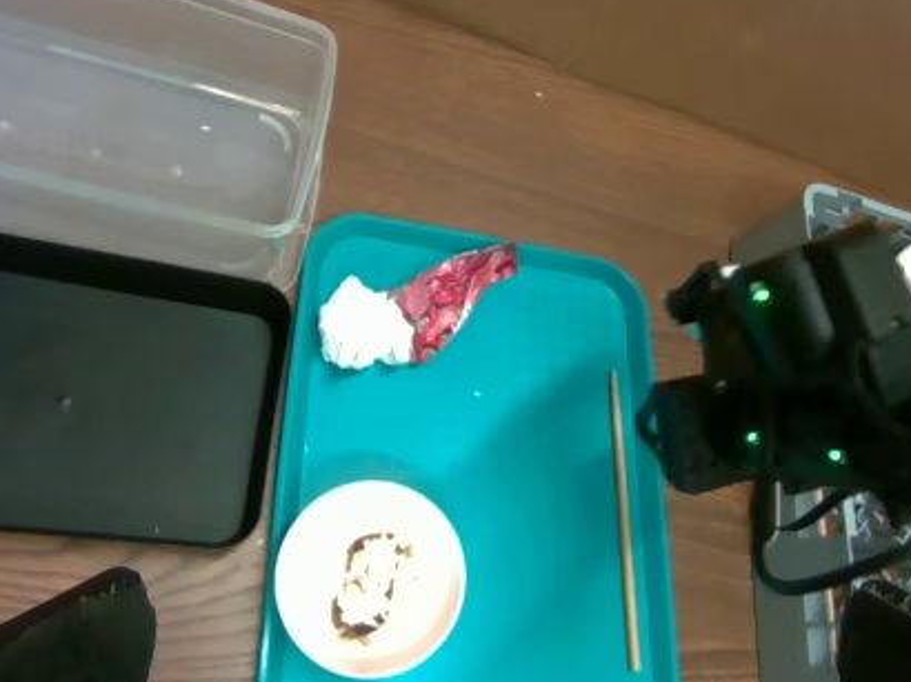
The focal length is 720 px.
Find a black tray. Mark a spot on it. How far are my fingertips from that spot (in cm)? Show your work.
Where the fingertips would meet: pixel (491, 609), depth ≈ 9.5 cm
Black tray: pixel (36, 380), depth ≈ 47.2 cm
Forward = object depth − fingertip depth = 47.2 − 9.5 = 37.7 cm
Right of the fingertips ≈ -30.4 cm
Down from the fingertips ≈ -1.6 cm
Straight-line distance = √(forward² + right² + down²) = √(37.7² + (-30.4)² + (-1.6)²) = 48.5 cm
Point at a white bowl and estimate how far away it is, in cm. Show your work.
Position in the image: (367, 507)
Edge pixels: (301, 649), (439, 511)
Span in pixels = √((439 − 301)² + (649 − 511)²) = 195 px
True span ≈ 12.0 cm
Distance = focal length × true span / span in pixels = 720 × 12.0 / 195 = 44.3 cm
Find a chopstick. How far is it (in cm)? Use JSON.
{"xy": [618, 425], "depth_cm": 61.4}
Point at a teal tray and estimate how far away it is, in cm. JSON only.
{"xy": [481, 427], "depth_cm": 57.0}
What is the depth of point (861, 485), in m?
0.33
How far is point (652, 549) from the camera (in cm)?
58.1
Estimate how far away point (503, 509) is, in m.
0.55
